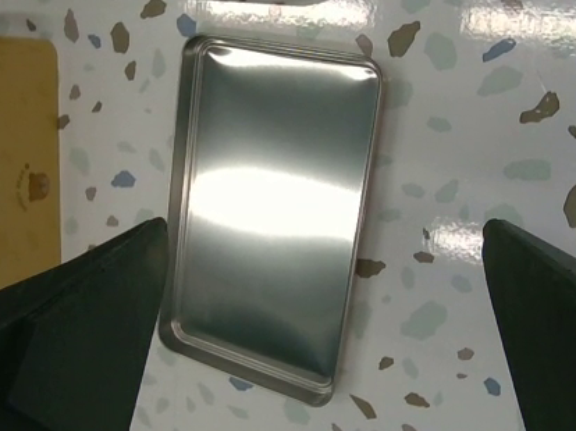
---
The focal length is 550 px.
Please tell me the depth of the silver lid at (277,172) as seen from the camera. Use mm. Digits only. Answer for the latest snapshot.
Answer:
304
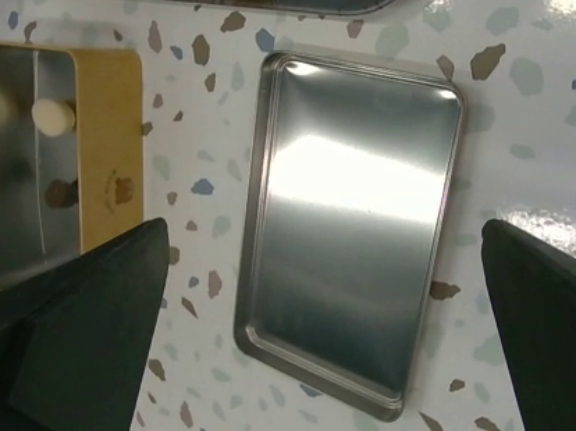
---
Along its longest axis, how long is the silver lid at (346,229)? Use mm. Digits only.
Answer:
196
